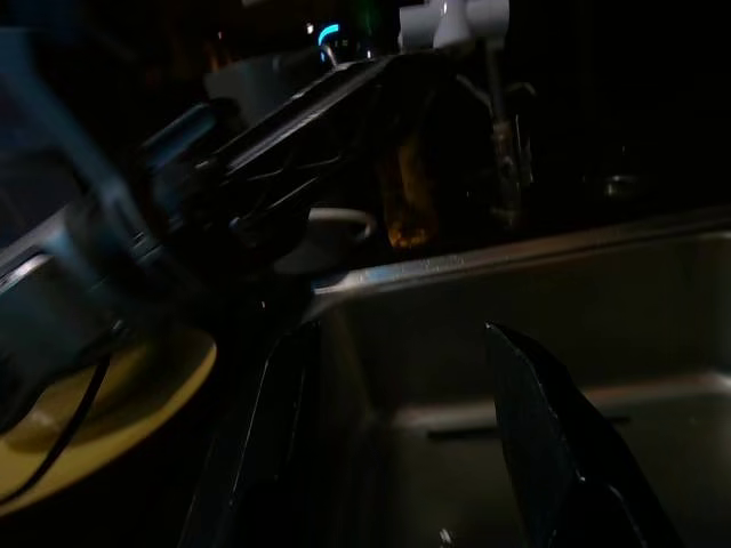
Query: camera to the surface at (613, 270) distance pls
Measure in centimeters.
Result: 47.1
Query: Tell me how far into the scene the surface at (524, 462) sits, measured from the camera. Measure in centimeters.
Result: 8.1
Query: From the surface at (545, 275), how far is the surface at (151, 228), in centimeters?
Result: 43.3
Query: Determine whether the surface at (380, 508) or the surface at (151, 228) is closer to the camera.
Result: surface at (151, 228)
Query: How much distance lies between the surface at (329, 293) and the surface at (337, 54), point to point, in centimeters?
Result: 25.7
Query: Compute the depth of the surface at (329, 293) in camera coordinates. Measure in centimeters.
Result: 53.5
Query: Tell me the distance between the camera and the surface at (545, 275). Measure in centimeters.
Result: 48.8
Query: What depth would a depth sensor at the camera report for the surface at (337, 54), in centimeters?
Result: 47.3
